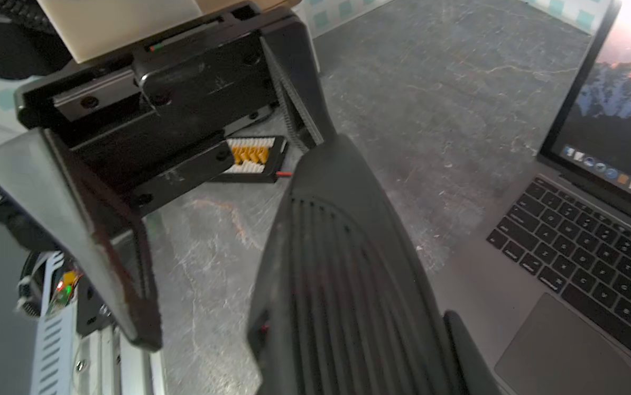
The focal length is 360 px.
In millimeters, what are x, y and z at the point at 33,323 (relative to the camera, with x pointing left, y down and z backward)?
(320, 130, -504)

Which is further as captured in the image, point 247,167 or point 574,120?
point 247,167

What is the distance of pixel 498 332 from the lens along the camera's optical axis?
327mm

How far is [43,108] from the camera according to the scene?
145 millimetres

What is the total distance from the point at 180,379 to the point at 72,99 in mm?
332

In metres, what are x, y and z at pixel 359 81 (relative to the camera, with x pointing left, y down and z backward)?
(-0.077, -0.185, -0.575)

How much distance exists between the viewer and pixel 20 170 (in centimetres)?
12.8

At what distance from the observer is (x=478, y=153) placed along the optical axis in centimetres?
43.3

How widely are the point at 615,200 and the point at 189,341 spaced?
0.48 metres

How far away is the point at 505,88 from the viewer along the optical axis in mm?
475

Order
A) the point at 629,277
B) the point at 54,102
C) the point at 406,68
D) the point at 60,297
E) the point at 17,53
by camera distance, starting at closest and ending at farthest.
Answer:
the point at 54,102 → the point at 17,53 → the point at 629,277 → the point at 60,297 → the point at 406,68

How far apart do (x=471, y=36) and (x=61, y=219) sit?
0.62 meters

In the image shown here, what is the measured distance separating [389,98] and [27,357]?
52.5 centimetres

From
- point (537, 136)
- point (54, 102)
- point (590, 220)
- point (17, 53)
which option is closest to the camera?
point (54, 102)

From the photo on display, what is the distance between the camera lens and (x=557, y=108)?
429mm

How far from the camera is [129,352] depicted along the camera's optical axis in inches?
17.48

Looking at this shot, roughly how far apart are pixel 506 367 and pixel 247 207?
1.125 ft

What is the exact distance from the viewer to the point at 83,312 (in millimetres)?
478

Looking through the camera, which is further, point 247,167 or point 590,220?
point 247,167

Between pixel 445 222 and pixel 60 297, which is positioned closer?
pixel 445 222

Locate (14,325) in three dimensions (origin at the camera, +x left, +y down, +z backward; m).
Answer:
(0.344, 0.133, -0.510)

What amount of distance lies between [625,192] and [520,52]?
277mm

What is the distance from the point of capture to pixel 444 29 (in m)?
0.59
